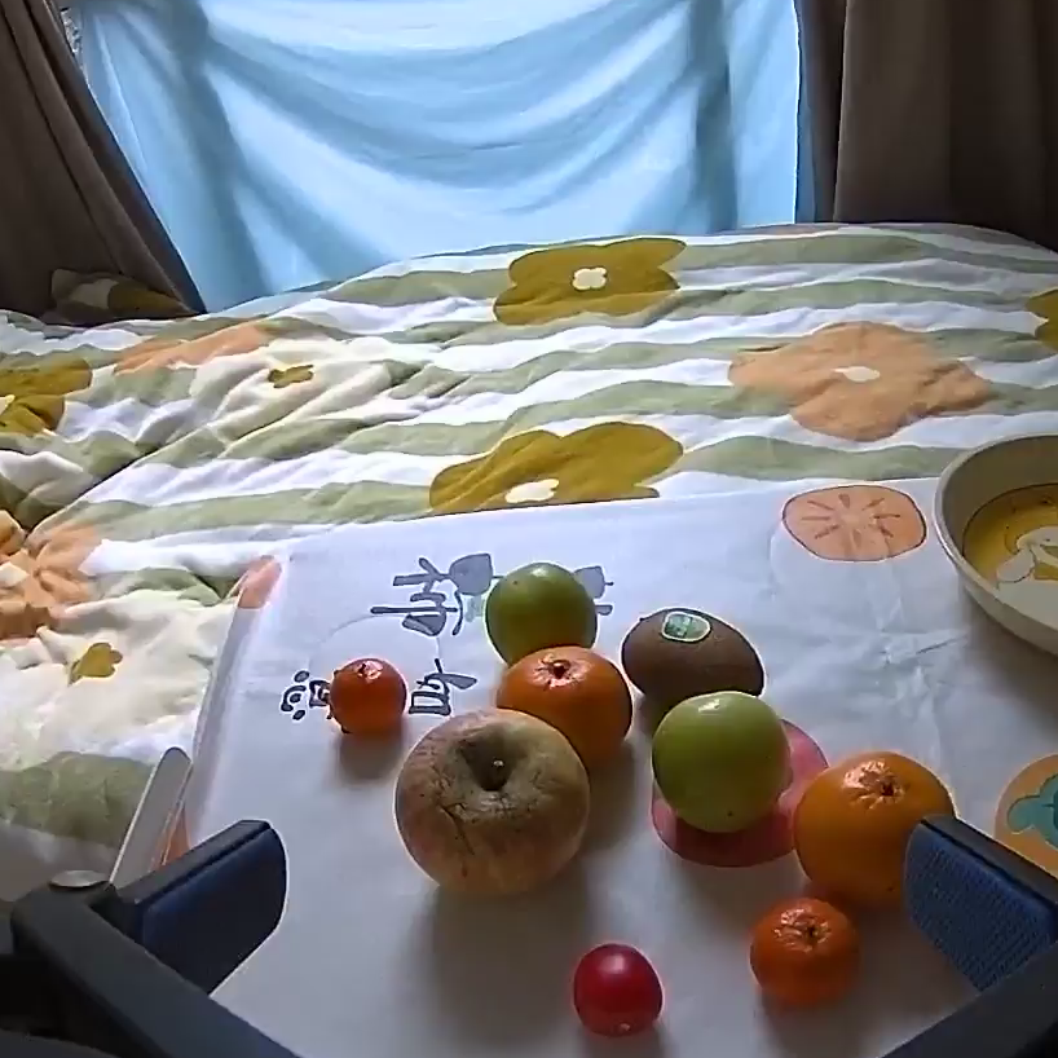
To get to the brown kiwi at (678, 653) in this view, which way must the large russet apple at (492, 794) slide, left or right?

right

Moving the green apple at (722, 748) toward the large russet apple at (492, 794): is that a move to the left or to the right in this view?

left

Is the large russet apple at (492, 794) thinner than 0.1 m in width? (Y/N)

Y

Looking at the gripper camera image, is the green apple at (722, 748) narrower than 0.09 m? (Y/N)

Y

